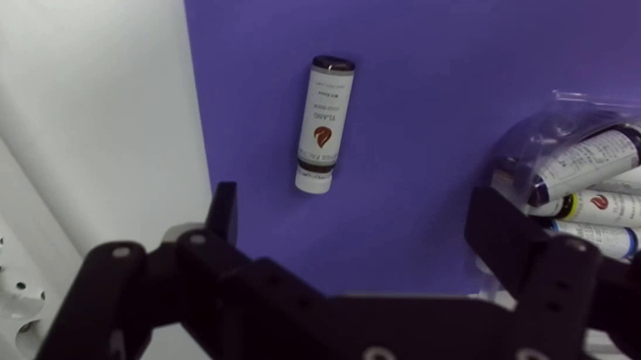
The maximum extent of the small bottle at column 326, row 119 is roughly 8 cm.
The estimated distance from the small bottle at column 326, row 119 to the container at column 556, row 108 is 15 cm.
